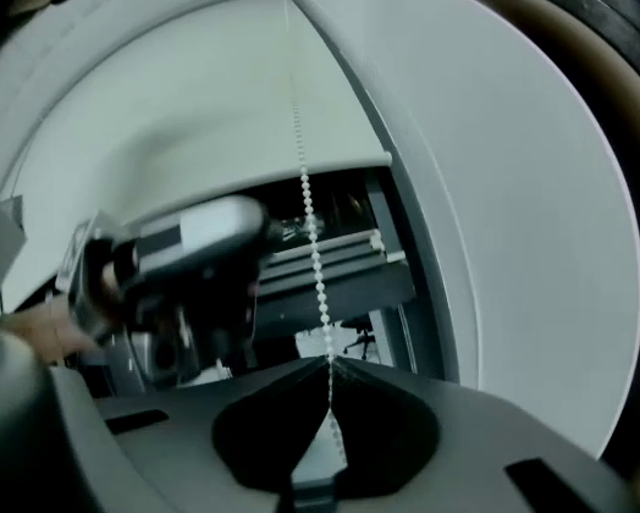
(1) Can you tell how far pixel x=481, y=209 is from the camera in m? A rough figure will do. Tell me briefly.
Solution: Roughly 0.16 metres from the viewpoint.
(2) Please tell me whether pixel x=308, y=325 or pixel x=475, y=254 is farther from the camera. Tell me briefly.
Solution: Pixel x=308, y=325.
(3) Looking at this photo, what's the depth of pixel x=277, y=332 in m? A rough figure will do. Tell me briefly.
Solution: It's about 0.27 metres away.
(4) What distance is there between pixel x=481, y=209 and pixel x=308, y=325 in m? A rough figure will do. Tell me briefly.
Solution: roughly 0.28 metres
